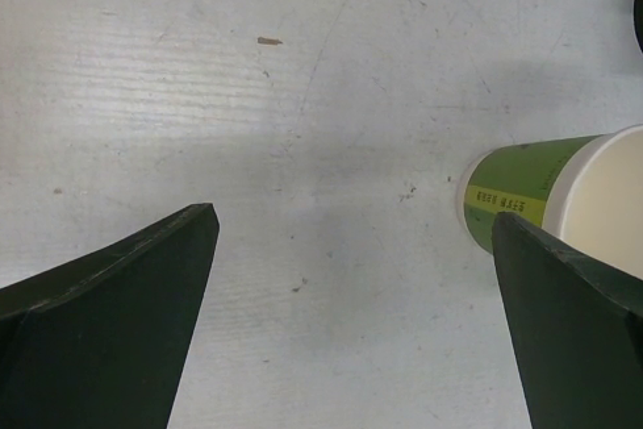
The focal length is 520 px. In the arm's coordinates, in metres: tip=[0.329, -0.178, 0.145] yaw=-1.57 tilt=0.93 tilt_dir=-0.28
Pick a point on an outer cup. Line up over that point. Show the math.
Outer cup: at (630, 195)
Going straight down, the gripper lands at: (278, 191)
Gap right in the image ≈ 0.155 m
Gap up in the image ≈ 0.000 m
Image right, in the arm's axes = (cos(yaw), sin(yaw)) = (cos(-1.57), sin(-1.57)) = (0.001, -1.000)
Image up, in the arm's axes = (-sin(yaw), cos(yaw)) = (1.000, 0.001)
Move = gap right × image right + gap up × image up = 0.155 × (0.001, -1.000) + 0.000 × (1.000, 0.001) = (0.000, -0.155) m
Goal = tip + move = (0.329, -0.178) + (0.000, -0.155) = (0.329, -0.333) m
Distance to move = √(0.000² + (-0.155)²) = 0.155 m
Lined up to begin with (within 0.02 m)? 0.155 ≥ 0.02, so no
